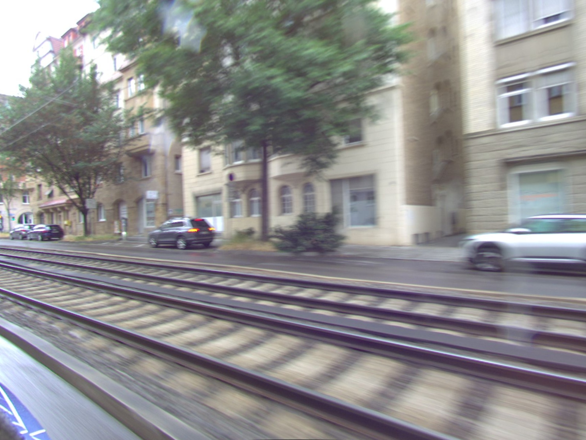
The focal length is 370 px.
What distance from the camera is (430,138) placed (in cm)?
2045

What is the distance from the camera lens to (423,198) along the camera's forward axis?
19154 mm

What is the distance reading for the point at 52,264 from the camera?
13743 millimetres

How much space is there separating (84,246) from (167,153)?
910cm

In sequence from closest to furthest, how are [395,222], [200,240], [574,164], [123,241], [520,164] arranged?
[574,164], [520,164], [395,222], [200,240], [123,241]

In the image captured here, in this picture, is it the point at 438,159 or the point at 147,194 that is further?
the point at 147,194

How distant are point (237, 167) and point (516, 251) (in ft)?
54.2

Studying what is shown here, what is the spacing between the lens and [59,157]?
2544cm

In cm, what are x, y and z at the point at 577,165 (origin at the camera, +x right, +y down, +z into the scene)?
(999, -185, 1269)

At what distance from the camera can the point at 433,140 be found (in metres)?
21.0

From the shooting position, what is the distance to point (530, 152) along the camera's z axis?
534 inches

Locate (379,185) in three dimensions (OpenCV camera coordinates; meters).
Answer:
(4.10, -1.58, 17.30)

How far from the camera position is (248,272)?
10.3 m

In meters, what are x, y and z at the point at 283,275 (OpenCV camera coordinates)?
(-0.25, 1.44, 9.72)

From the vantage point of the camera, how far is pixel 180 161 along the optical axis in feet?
99.5

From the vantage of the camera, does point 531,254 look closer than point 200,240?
Yes

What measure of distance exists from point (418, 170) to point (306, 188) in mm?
5973

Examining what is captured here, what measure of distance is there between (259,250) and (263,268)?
4464mm

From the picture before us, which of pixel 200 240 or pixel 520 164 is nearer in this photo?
pixel 520 164

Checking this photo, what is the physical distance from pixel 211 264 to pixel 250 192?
11.5 meters

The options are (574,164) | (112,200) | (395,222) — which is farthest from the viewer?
(112,200)

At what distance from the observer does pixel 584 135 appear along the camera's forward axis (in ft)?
41.0

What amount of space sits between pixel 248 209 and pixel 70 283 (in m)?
14.1
